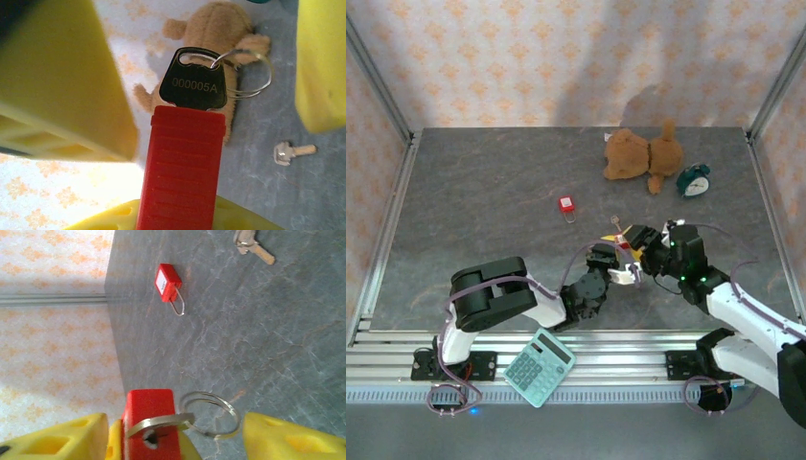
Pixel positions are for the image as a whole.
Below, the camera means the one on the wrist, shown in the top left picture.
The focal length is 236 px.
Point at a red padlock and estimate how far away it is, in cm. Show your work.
Pixel: (180, 183)
Edges: (142, 184), (215, 195)
Size in pixels = √((215 - 142)² + (195 - 184)²) = 74 px
Physical size ≈ 1.9 cm
Depth = focal length · physical size / size in pixels = 236 · 1.9 / 74 = 6.1 cm
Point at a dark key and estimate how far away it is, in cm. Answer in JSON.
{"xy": [193, 87], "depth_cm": 8.4}
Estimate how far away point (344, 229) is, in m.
0.155
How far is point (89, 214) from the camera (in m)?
0.607
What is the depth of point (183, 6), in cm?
57.8
